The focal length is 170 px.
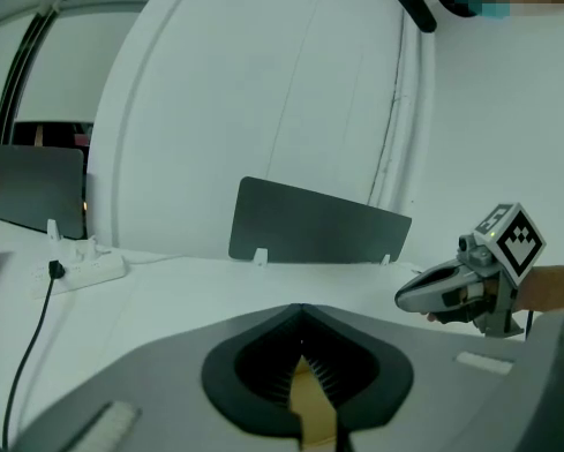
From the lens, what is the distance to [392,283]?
57.4 cm

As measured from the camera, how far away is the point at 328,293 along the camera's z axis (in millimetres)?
453

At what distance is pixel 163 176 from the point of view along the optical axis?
1.526ft

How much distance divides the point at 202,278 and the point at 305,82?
2.301 feet

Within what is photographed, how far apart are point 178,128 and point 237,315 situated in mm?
520

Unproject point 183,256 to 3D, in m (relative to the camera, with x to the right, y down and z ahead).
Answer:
(-0.283, 0.089, 0.473)

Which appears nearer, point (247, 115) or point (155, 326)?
point (155, 326)

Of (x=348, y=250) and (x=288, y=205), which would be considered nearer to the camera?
(x=288, y=205)

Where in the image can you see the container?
(310, 399)

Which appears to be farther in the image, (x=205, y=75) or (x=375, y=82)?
(x=375, y=82)

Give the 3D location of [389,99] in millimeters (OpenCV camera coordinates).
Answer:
(514, -622, 637)

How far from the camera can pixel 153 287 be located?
32.2cm

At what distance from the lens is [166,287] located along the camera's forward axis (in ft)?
1.106

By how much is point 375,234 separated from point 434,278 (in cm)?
50.2

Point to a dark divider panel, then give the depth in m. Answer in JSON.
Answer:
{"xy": [317, 223], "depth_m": 0.547}

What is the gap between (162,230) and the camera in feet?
1.666

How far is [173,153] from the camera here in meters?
0.456

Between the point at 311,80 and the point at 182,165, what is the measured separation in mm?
534

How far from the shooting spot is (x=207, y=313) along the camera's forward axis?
1.005ft
